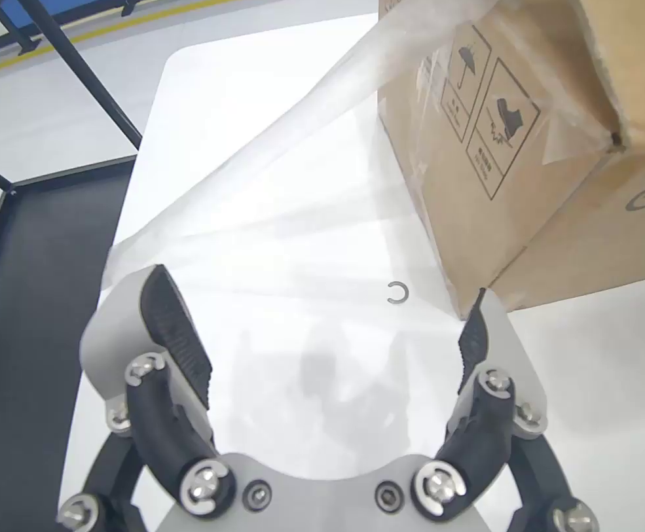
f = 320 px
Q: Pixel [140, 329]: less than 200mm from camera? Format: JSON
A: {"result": true}
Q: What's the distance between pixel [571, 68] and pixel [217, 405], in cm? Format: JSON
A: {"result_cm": 25.9}
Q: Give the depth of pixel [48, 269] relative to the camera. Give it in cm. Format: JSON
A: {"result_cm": 53.9}
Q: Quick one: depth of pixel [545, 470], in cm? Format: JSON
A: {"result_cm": 6.8}
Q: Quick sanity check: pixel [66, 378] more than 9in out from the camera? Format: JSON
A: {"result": true}
